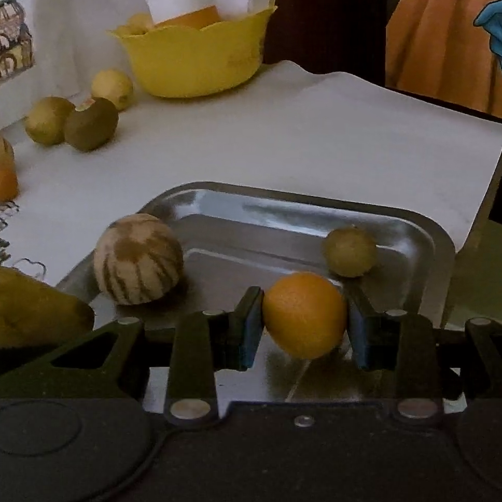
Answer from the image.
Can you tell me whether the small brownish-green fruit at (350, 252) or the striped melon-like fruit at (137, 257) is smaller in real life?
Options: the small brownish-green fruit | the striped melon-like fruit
the small brownish-green fruit
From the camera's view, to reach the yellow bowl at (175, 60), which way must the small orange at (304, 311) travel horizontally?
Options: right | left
left
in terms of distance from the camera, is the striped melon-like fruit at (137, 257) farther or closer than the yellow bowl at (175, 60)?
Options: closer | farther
closer
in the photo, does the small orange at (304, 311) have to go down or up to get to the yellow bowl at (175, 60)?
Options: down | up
up
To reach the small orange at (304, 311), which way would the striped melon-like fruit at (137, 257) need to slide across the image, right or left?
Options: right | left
right
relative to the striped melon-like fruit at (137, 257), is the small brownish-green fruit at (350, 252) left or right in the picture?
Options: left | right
right
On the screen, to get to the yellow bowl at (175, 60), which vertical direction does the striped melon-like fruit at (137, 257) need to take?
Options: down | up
up
